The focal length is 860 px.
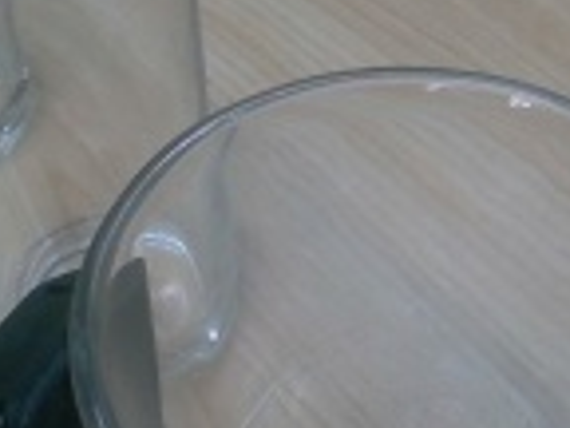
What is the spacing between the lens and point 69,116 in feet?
0.416

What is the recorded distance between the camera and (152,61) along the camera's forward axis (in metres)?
0.131

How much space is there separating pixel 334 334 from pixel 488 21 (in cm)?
18.5

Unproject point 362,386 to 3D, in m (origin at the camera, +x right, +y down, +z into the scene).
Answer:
(0.013, 0.029, 0.143)

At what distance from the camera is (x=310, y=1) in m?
0.296

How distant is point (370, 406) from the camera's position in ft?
0.488

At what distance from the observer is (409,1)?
0.967 feet

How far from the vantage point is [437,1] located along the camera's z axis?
294mm

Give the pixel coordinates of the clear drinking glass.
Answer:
(429, 406)

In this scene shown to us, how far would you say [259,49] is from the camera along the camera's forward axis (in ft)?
0.914

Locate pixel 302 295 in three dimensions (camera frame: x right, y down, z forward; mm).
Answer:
(3, 12, 122)

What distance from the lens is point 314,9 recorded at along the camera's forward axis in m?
0.293
